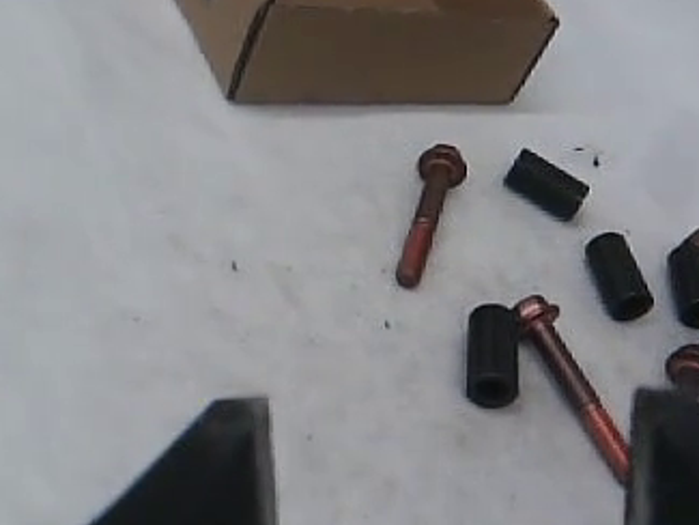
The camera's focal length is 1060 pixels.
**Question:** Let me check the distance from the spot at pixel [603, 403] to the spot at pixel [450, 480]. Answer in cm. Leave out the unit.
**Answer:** 7.6

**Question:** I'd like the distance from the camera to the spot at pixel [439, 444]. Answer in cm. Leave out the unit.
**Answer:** 33.6

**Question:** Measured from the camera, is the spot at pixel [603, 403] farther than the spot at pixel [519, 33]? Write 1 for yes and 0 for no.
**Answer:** 0

